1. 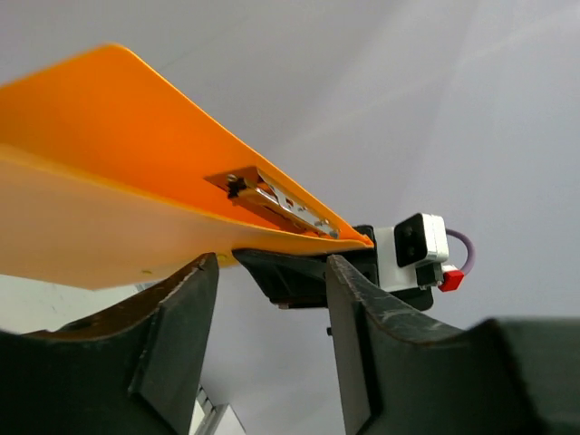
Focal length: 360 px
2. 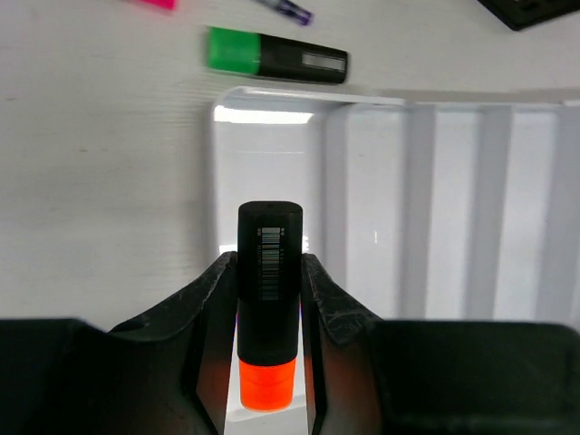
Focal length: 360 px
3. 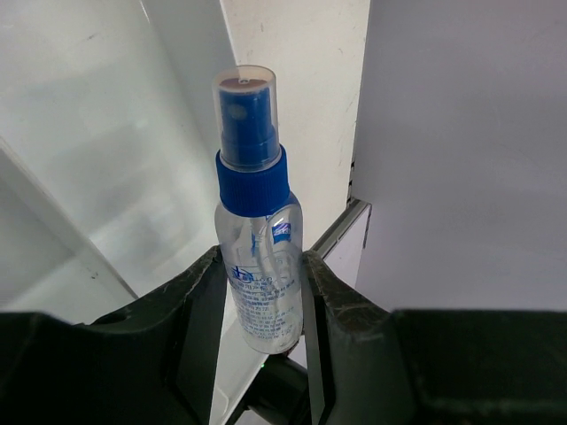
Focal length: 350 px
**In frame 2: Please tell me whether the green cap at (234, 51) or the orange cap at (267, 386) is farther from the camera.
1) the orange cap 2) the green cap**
2) the green cap

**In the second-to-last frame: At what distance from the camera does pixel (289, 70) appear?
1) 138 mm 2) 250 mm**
2) 250 mm

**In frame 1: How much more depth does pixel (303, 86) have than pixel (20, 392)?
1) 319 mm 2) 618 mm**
2) 618 mm

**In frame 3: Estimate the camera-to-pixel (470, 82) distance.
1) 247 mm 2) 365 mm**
2) 365 mm

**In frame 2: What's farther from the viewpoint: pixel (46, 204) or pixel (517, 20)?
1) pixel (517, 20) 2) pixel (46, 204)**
1) pixel (517, 20)

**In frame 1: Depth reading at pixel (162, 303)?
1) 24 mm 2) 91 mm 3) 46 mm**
2) 91 mm

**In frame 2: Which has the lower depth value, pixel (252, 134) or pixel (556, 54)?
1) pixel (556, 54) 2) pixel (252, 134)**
2) pixel (252, 134)

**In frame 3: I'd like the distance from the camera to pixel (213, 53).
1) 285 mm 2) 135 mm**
2) 135 mm

